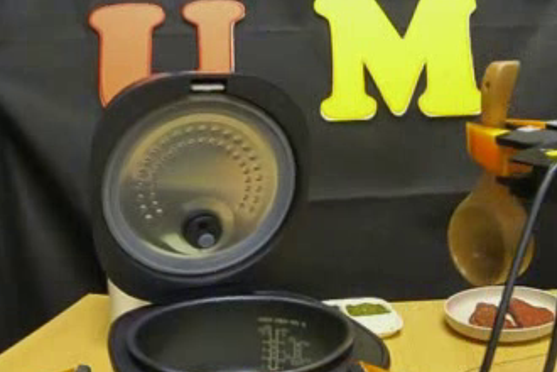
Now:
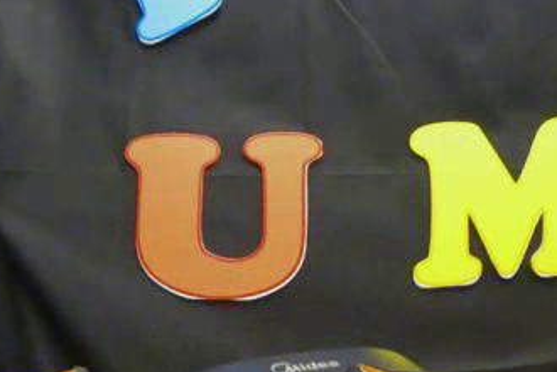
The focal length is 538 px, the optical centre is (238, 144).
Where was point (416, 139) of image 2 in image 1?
[319, 3]
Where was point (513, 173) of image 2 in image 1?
[400, 31]
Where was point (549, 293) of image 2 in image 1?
[438, 132]
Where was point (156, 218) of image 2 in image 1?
[114, 70]
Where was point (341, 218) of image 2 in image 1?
[260, 65]
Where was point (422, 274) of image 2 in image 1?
[328, 110]
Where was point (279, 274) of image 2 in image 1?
hidden
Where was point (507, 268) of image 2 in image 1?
[398, 107]
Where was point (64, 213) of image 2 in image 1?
[41, 73]
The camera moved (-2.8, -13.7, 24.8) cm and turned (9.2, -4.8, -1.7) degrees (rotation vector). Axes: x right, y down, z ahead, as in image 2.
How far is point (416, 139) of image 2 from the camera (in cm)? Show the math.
Match in image 1: (319, 3)
Lens distortion: too large to triangulate
Depth by eye ~ 85.1 cm
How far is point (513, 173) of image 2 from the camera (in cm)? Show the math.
Match in image 1: (400, 31)
Lens distortion: too large to triangulate
Depth by eye ~ 81.8 cm
